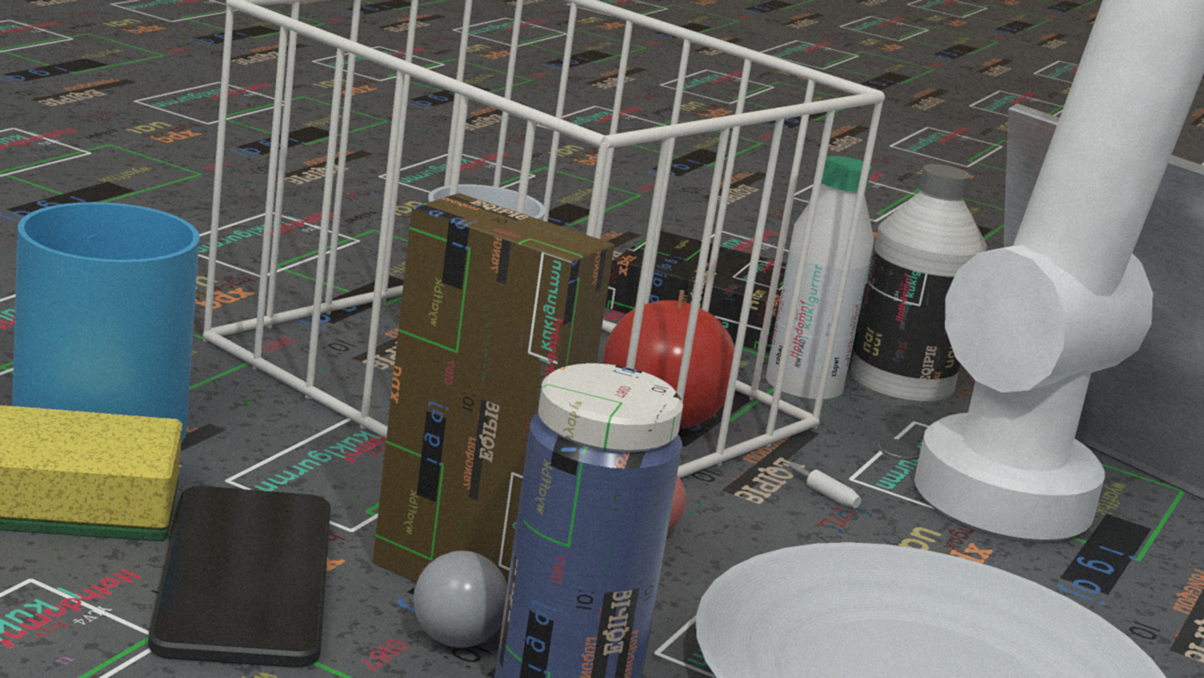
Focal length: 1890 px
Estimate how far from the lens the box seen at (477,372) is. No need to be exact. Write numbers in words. Eighty-five centimetres.
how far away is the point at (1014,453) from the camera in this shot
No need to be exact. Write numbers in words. One hundred four centimetres.
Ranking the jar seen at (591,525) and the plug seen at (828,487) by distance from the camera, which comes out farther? The plug.
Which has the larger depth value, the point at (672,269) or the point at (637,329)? The point at (672,269).
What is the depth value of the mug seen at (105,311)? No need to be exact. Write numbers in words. Ninety-three centimetres.
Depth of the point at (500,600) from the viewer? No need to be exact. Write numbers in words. Eighty-four centimetres.
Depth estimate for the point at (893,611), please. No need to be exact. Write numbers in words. Ninety-three centimetres.
